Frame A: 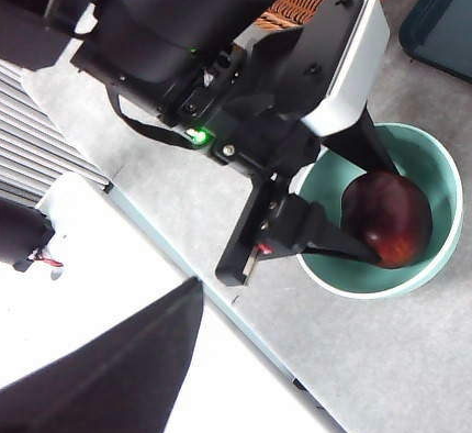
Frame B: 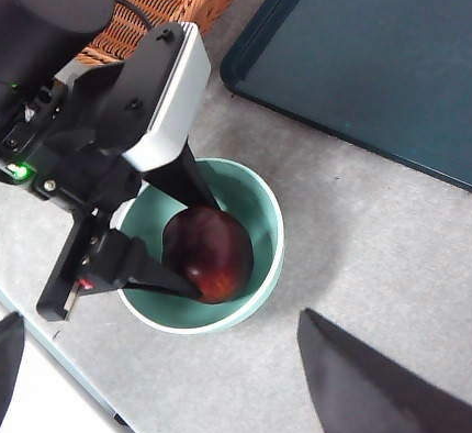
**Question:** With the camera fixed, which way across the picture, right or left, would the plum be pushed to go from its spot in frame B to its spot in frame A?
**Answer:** right

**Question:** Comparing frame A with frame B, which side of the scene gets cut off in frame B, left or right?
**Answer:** left

